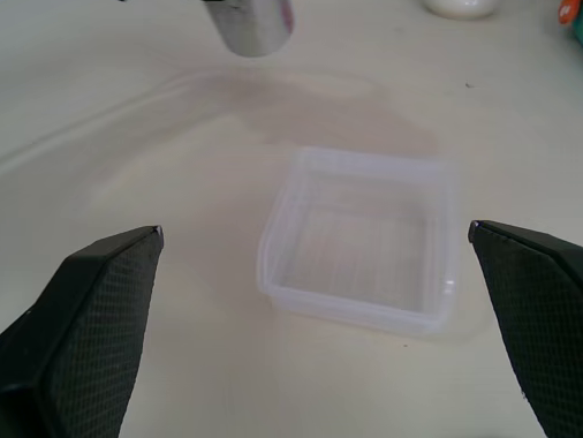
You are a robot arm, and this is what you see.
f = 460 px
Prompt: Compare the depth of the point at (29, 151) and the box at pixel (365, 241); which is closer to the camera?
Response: The box at pixel (365, 241)

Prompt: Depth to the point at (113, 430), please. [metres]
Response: 0.07 meters

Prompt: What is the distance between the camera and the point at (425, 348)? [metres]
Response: 0.24 meters

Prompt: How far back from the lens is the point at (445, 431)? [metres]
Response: 0.21 meters

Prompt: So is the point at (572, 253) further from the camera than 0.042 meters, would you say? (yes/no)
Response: Yes

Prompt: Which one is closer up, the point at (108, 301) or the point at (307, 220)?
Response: The point at (108, 301)

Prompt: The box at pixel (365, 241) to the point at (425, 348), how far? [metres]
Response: 0.08 meters

